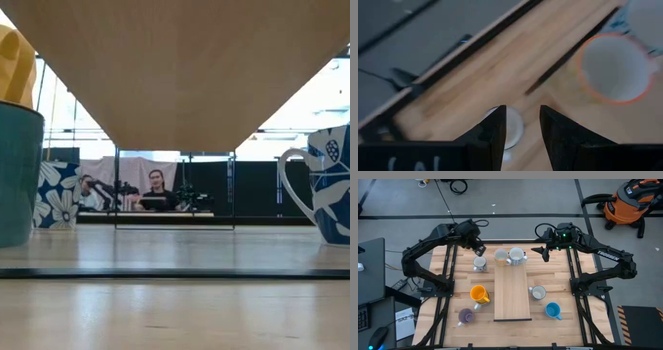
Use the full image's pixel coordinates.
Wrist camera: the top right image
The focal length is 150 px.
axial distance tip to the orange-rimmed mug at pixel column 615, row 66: 8.0 cm.
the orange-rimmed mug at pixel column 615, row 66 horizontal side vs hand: Right.
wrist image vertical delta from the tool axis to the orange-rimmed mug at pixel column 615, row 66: Up 1.7 cm.
